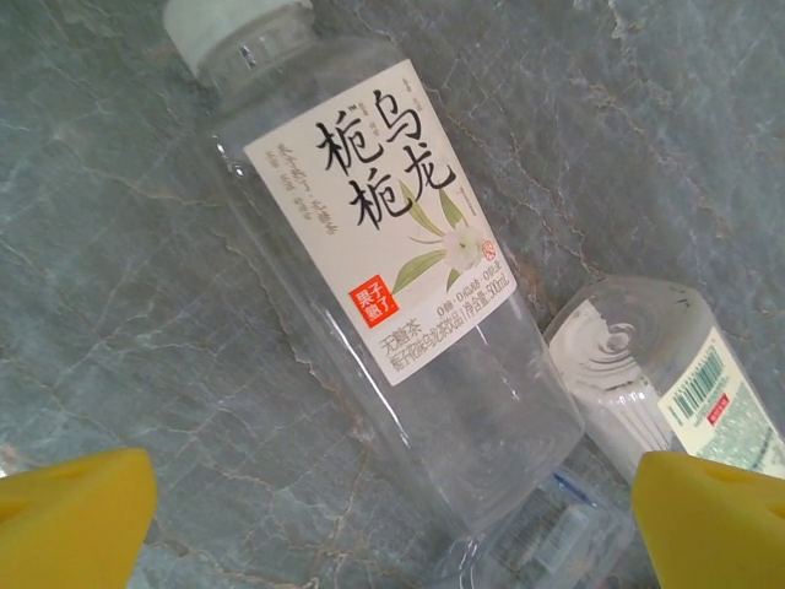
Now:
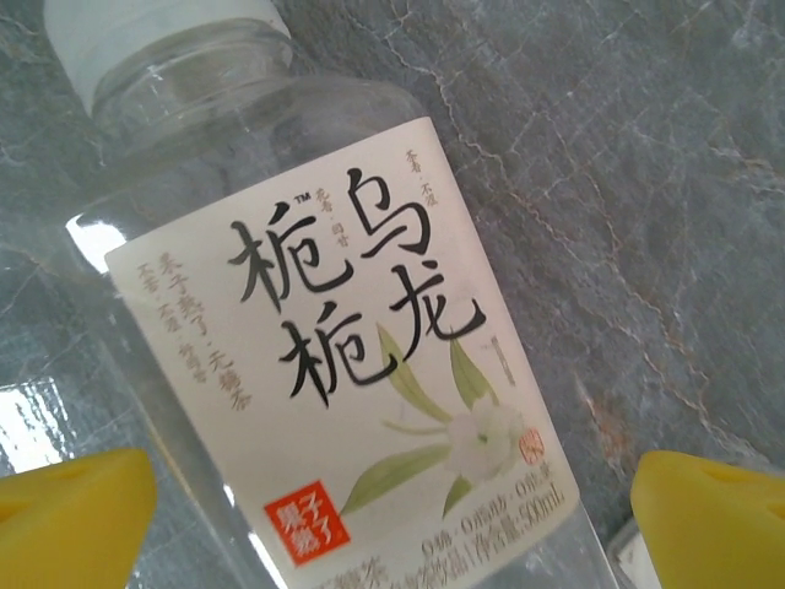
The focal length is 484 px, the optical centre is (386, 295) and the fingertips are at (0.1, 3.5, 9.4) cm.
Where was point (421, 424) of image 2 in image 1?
[429, 238]
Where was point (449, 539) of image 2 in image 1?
[451, 305]
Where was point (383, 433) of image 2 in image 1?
[409, 244]
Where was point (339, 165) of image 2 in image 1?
[368, 88]
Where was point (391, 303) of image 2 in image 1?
[405, 168]
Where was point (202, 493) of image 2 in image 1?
[309, 292]
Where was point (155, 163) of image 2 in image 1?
[263, 92]
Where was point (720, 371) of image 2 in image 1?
[590, 229]
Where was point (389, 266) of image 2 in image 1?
[401, 146]
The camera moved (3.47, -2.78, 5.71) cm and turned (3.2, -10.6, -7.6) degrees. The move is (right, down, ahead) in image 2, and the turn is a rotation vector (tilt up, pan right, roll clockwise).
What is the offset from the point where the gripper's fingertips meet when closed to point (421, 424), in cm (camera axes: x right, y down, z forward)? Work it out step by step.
In image 1: (429, 238)
Lens distortion: small
Corrected for the turn = (429, 238) rotated by (-3.2, 10.6, 7.6) degrees = (527, 276)
Disparity in y = 276 - 424 = -148 px
Pixels from centre = 276 - 295 = -19 px
Depth = (focal length × move down - pixels from centre × move ahead) / disparity = (484 × (-2.78) - (-19) × 5.71) / (-148) = (-1345.52 - (-108.49)) / (-148) = -1237.03 / (-148) = 8.4 cm
Right of the camera = (x - centre x) × depth / focal length = (421 - 386) × 8.4 / 484 = 0.6 cm
Down from the camera = (y - centre y) × depth / focal length = (424 - 295) × 8.4 / 484 = 2.2 cm
From the fingertips = (right, down, depth) - fingertips = (0.6, 2.2, 8.4) - (0.1, 3.5, 9.4) = (0.5, -1.3, -1.0) cm
Between the fingers? maybe
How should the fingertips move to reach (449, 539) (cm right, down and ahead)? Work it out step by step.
In image 1: (451, 305)
Lens distortion: small
Corrected for the turn = (451, 305) rotated by (-3.2, 10.6, 7.6) degrees = (542, 348)
Disparity in y = 348 - 539 = -191 px
Pixels from centre = 348 - 295 = 53 px
Depth = (focal length × move down - pixels from centre × move ahead) / disparity = (484 × (-2.78) - 53 × 5.71) / (-191) = (-1345.52 - 302.63) / (-191) = -1648.15 / (-191) = 8.6 cm
Right of the camera = (x - centre x) × depth / focal length = (449 - 386) × 8.6 / 484 = 1.1 cm
Down from the camera = (y - centre y) × depth / focal length = (539 - 295) × 8.6 / 484 = 4.3 cm
From the fingertips = (right, down, depth) - fingertips = (1.1, 4.3, 8.6) - (0.1, 3.5, 9.4) = (1.0, 0.8, -0.8) cm
Between the fingers? yes
